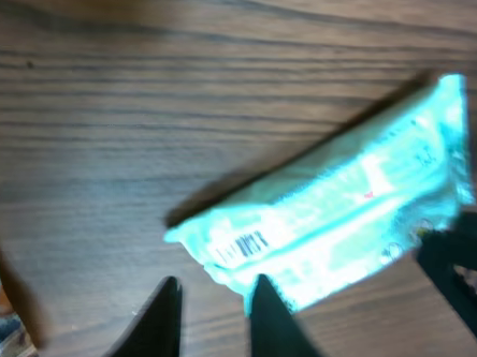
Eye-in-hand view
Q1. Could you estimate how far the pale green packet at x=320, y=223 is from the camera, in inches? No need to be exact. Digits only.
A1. 6

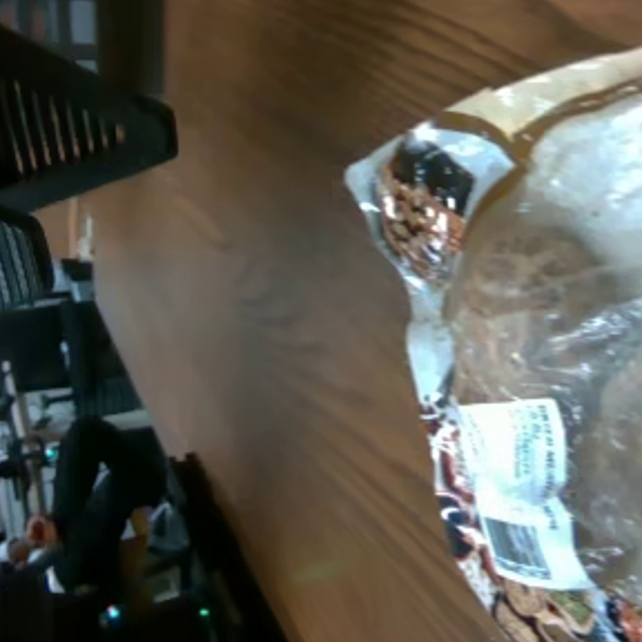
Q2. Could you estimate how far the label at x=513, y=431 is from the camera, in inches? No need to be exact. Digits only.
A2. 7

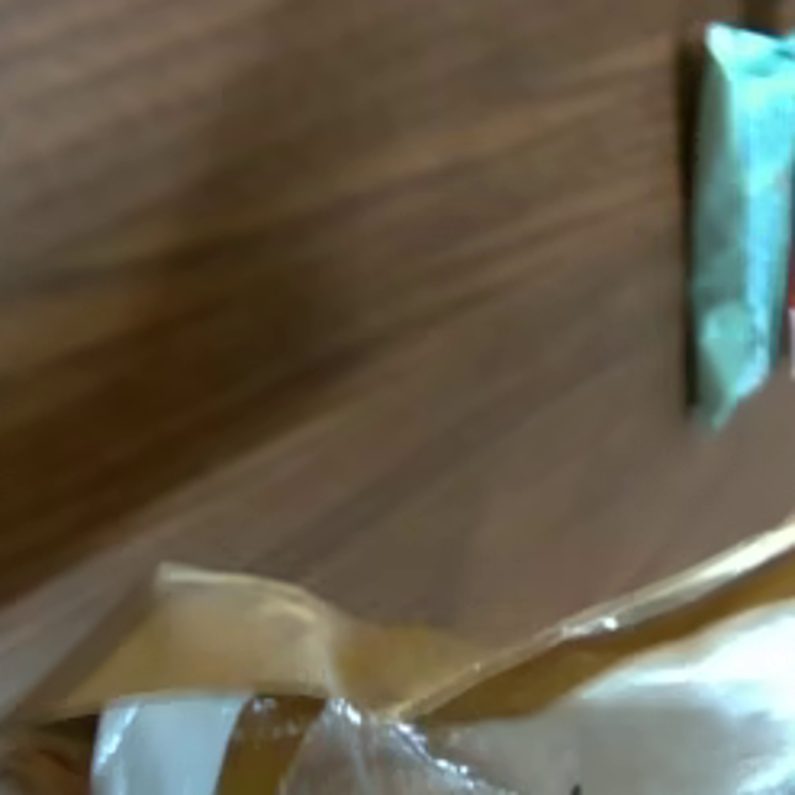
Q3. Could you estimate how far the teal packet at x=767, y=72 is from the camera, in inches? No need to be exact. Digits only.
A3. 12

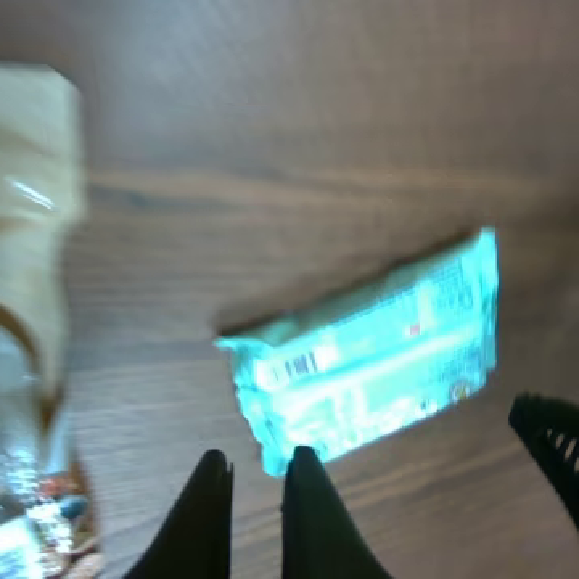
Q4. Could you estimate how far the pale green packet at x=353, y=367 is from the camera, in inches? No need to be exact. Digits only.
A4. 9

